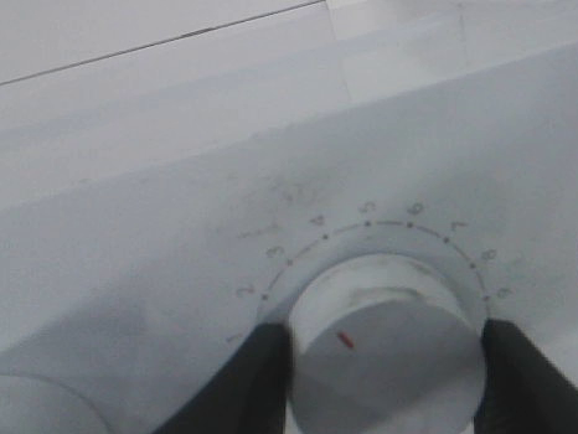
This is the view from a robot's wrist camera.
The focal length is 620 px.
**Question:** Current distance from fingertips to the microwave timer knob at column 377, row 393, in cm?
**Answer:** 1.0 centimetres.

